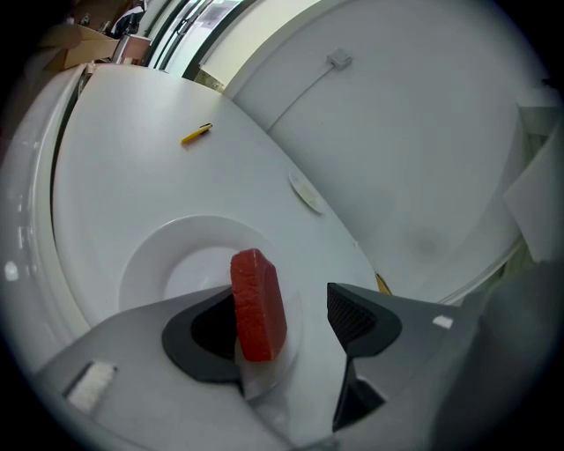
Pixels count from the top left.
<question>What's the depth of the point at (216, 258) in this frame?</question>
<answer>Around 12.1 cm</answer>
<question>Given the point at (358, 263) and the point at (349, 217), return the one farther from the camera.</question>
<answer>The point at (349, 217)</answer>
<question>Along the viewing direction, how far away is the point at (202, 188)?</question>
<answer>Around 14.9 cm</answer>
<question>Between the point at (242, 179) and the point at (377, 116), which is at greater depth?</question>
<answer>The point at (377, 116)</answer>
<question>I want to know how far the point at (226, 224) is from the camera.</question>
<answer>Around 13.7 cm</answer>
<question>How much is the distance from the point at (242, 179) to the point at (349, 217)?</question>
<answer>Around 59.2 cm</answer>
